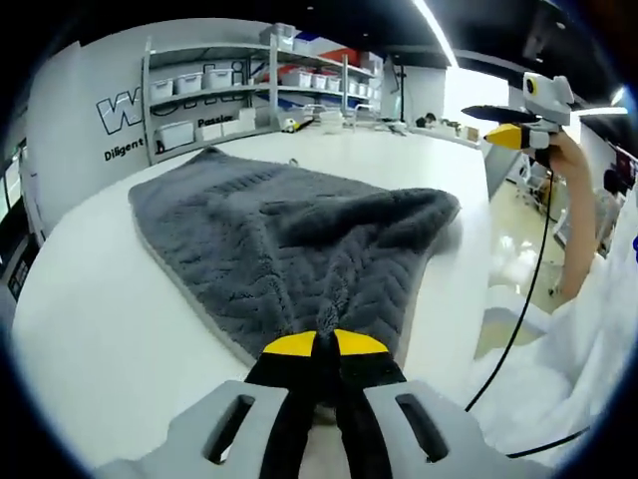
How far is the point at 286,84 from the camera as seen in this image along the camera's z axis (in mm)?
2474

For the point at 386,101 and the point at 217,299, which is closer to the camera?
the point at 217,299

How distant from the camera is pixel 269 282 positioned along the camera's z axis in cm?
14.4

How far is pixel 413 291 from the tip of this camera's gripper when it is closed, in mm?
74

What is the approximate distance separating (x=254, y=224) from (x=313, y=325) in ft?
0.415

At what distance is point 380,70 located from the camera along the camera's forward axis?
3.769 m

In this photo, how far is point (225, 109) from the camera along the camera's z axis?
7.417ft

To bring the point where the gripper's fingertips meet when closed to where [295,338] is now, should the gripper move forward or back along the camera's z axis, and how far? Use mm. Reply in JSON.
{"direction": "back", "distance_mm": 27}

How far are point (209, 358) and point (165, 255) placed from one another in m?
0.133

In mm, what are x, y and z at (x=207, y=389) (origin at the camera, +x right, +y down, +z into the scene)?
(-67, 87, 86)

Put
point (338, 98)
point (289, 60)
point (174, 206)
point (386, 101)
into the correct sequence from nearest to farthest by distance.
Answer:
1. point (174, 206)
2. point (289, 60)
3. point (338, 98)
4. point (386, 101)

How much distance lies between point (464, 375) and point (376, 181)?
34.1cm

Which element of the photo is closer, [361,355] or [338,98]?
[361,355]

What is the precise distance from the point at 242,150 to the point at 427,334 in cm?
80.4

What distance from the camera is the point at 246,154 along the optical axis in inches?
24.81

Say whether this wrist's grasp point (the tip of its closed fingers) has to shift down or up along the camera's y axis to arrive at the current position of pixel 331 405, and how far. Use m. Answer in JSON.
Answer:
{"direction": "down", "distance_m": 0.033}

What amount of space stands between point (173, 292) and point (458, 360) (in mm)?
225

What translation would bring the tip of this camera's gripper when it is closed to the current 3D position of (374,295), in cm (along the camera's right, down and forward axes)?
(3.7, -1.3, 1.2)

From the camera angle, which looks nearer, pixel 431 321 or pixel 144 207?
pixel 431 321

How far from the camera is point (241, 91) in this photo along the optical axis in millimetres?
2247

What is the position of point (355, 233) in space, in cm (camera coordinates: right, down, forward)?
(3.1, -0.6, 19.9)

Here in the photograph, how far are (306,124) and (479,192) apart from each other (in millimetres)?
1107

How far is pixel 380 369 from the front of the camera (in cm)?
7.2

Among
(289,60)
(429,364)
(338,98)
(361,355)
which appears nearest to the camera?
(361,355)

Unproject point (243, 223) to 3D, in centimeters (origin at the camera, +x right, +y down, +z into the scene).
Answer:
(-8.3, -1.7, 21.0)

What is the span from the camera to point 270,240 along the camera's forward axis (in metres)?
0.194

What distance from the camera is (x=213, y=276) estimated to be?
15.5 cm
